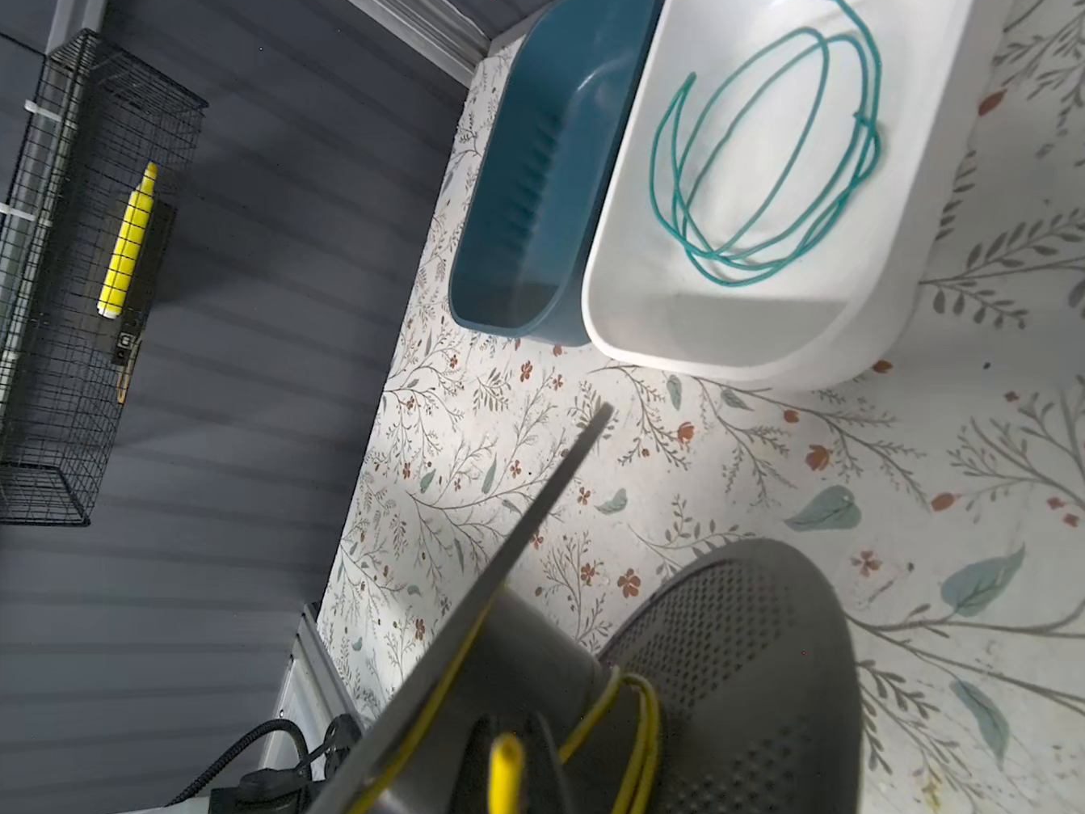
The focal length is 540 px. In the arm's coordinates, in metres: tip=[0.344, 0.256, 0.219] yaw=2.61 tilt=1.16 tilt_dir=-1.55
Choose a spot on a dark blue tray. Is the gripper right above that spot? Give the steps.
Dark blue tray: pixel (518, 271)
Going straight down, the gripper lands at: (905, 718)
Gap right in the image ≈ -0.207 m
Gap up in the image ≈ 0.335 m
Image right, in the arm's axes = (cos(yaw), sin(yaw)) = (cos(2.61), sin(2.61)) = (-0.862, 0.507)
Image up, in the arm's axes = (-sin(yaw), cos(yaw)) = (-0.507, -0.862)
Move = gap right × image right + gap up × image up = -0.207 × (-0.862, 0.507) + 0.335 × (-0.507, -0.862) = (0.009, -0.394) m
Goal = tip + move = (0.344, 0.256) + (0.009, -0.394) = (0.353, -0.138) m
Distance to move = √(0.009² + (-0.394)²) = 0.394 m
Lined up (within 0.02 m)? 0.394 ≥ 0.02, so no
